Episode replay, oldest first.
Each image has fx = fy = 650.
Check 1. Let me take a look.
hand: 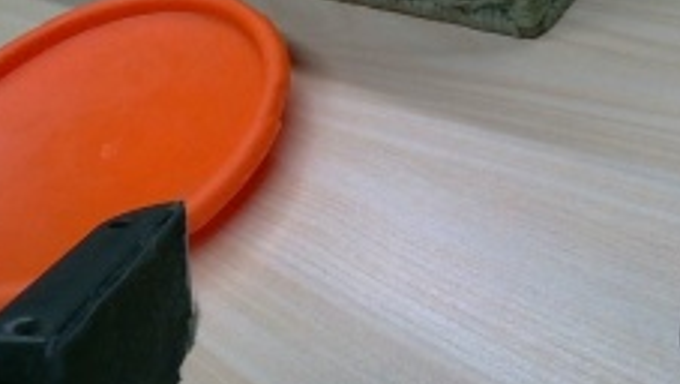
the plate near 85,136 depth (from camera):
25.3 centimeters
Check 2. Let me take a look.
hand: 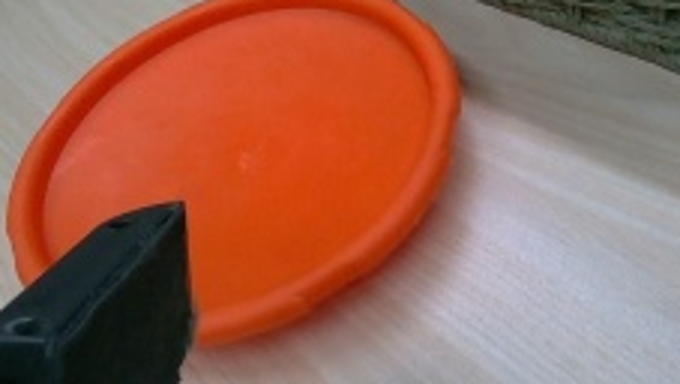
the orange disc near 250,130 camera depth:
23.4 centimeters
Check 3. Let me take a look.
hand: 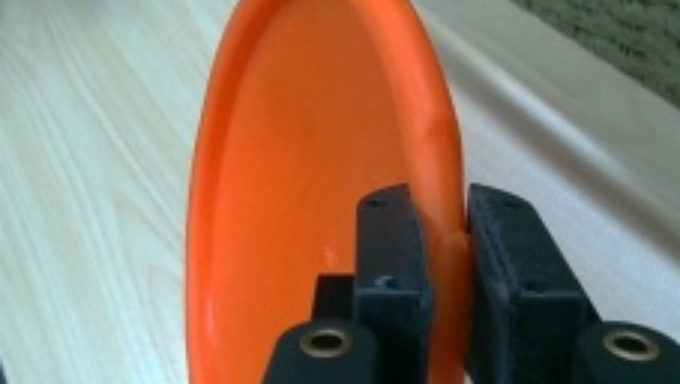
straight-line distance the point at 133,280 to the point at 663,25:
21.0 centimeters
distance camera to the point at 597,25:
22.3 centimeters
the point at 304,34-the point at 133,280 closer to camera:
The point at 304,34
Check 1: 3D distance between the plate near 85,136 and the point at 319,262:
12.2 centimeters
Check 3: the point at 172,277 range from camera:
25.4 centimeters
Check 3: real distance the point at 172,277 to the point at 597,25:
18.2 centimeters
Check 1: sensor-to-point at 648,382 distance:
13.2 centimeters
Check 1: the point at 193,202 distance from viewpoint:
19.3 centimeters
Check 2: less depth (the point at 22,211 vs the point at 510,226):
The point at 510,226
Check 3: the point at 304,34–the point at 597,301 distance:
11.8 centimeters
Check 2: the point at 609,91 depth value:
20.2 centimeters
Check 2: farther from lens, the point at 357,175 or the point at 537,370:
The point at 357,175
